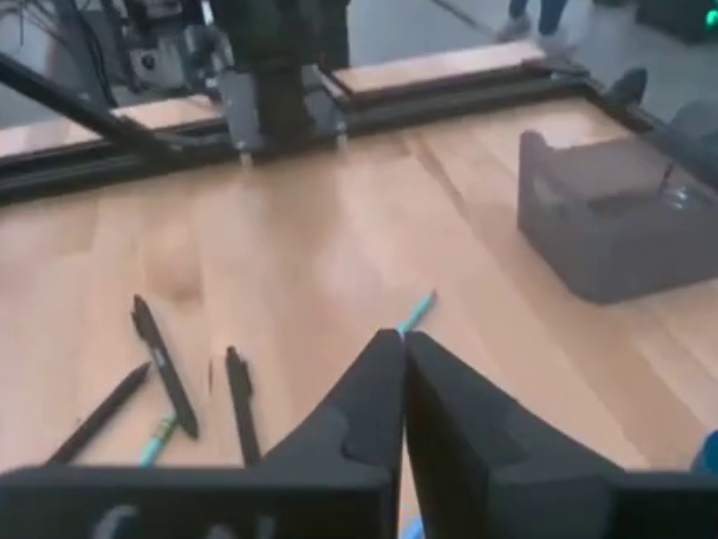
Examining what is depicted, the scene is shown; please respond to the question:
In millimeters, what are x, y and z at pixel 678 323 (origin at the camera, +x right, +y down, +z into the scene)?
(232, 39, 394)

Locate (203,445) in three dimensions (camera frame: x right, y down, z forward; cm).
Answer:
(-9.7, 11.0, 33.8)

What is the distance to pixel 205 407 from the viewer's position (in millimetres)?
360

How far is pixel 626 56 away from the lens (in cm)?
300.2

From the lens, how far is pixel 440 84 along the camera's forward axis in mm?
687

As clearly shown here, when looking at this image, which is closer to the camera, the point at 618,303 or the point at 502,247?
the point at 618,303

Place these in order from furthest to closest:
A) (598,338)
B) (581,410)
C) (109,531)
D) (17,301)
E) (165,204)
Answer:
(165,204)
(17,301)
(598,338)
(581,410)
(109,531)

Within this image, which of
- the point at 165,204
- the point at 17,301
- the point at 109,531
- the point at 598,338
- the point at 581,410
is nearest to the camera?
the point at 109,531

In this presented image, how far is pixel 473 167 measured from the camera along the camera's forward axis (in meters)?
0.57

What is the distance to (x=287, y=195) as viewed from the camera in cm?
54.6

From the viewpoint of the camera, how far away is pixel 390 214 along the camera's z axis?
1.688 ft

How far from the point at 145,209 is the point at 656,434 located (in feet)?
1.56

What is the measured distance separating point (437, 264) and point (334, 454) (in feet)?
1.32

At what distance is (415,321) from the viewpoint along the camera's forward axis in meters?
0.41

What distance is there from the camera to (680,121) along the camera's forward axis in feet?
1.65

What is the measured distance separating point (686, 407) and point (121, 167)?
21.58 inches

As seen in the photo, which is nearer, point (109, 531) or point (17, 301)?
point (109, 531)

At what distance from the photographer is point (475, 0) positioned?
3809 mm

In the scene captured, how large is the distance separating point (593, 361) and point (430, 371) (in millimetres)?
327

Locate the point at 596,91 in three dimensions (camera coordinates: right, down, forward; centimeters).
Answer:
(28.4, -21.2, 65.0)

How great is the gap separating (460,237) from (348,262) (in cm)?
10.3

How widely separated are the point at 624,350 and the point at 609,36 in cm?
345.2

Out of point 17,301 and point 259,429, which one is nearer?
point 259,429
